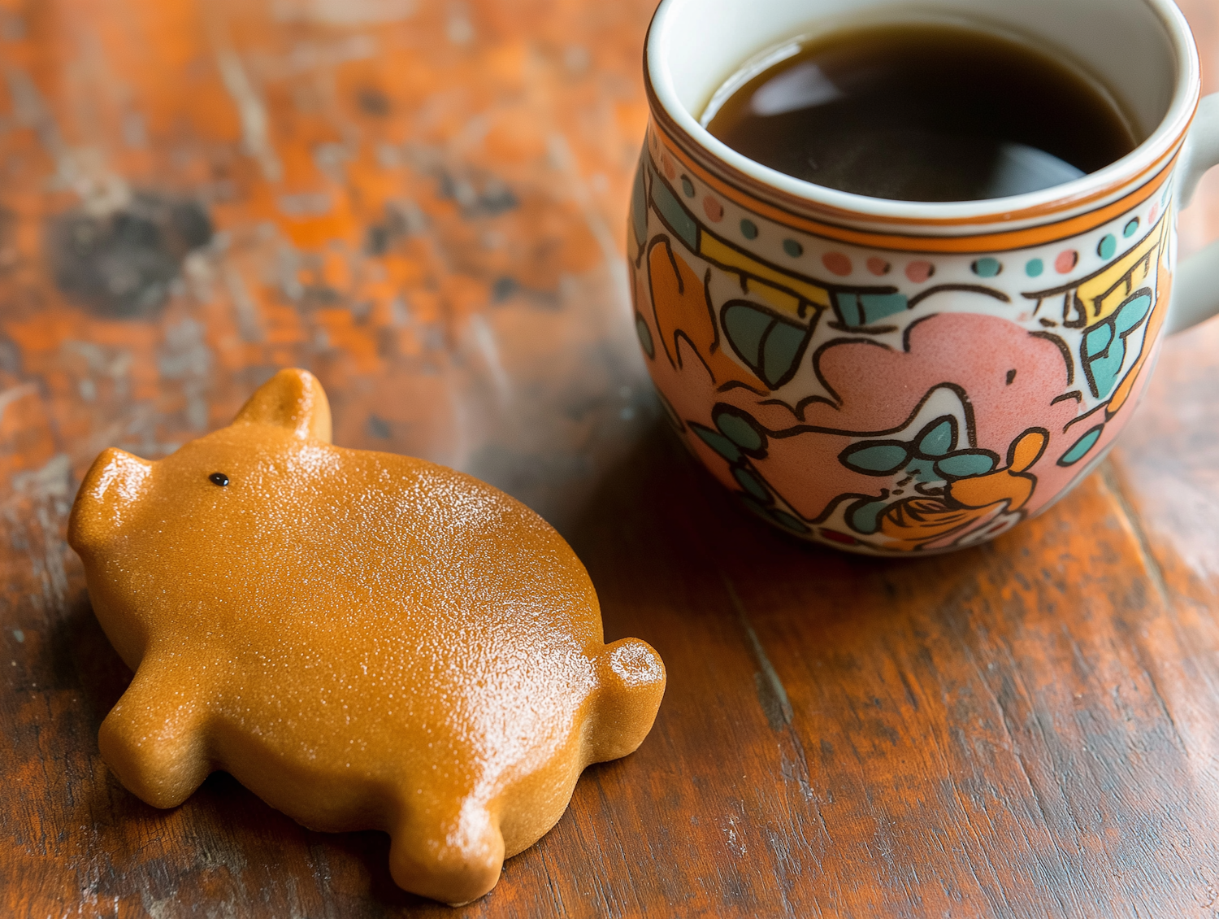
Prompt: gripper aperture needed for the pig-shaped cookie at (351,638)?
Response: 58 mm.

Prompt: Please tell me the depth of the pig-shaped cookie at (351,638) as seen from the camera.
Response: 256 mm.

